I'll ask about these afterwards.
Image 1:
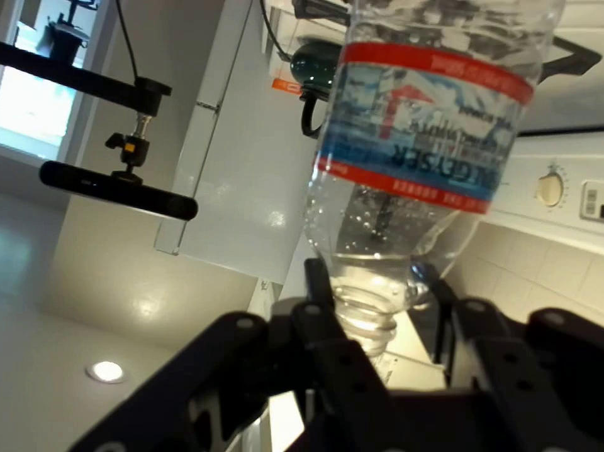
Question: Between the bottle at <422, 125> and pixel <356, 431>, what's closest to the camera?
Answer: Pixel <356, 431>

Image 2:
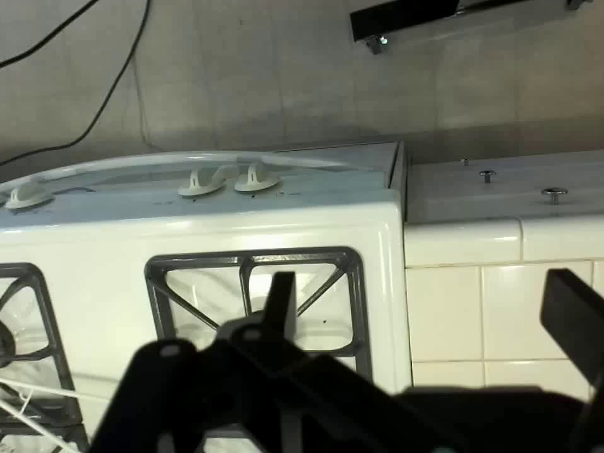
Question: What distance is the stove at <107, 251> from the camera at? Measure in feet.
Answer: 1.9 feet

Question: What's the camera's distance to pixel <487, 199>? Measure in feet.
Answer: 2.0 feet

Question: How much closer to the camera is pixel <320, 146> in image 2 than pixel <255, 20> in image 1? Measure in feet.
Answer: 2.0 feet

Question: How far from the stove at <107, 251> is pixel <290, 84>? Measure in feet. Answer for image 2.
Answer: 2.0 feet

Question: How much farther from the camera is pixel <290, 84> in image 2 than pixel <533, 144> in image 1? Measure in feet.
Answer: 0.9 feet

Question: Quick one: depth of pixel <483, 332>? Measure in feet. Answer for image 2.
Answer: 1.6 feet

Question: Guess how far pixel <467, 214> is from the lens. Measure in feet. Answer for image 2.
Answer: 1.8 feet

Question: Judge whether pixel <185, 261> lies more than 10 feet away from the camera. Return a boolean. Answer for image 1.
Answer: False

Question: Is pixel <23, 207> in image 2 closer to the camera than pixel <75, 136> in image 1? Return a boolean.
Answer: True

